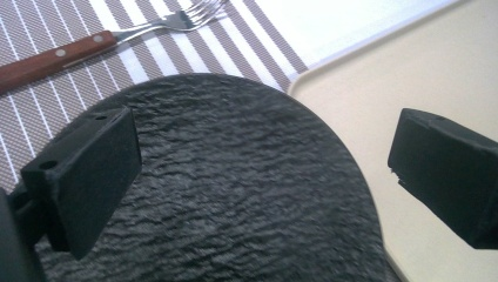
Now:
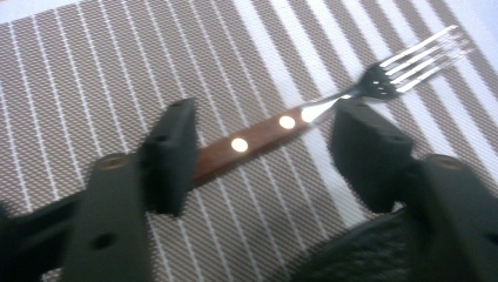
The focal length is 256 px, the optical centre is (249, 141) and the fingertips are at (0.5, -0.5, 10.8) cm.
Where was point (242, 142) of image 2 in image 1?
[62, 51]
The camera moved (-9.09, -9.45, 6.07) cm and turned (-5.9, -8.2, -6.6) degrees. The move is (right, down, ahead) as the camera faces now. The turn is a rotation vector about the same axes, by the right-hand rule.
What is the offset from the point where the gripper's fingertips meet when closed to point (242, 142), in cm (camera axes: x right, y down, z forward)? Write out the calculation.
Match in image 1: (62, 51)
Lens distortion: small
Corrected for the turn = (62, 51) rotated by (5.9, 8.2, 6.6) degrees = (119, 11)
Parallax in y = 11 - 142 = -131 px
Pixels from centre = 11 - 141 = -130 px
Depth = (focal length × move down - pixels from centre × move ahead) / parallax = (256 × (-9.45) - (-130) × 6.07) / (-131) = (-2419.2 - (-789.1)) / (-131) = -1630.1 / (-131) = 12.4 cm
Right of the camera = (x - centre x) × depth / focal length = (242 - 249) × 12.4 / 256 = -0.3 cm
Down from the camera = (y - centre y) × depth / focal length = (142 - 141) × 12.4 / 256 = 0.0 cm
Offset = (right, down, depth) - fingertips = (-0.3, 0.0, 12.4) - (0.5, -0.5, 10.8) = (-0.8, 0.5, 1.6) cm
Between the fingers? maybe
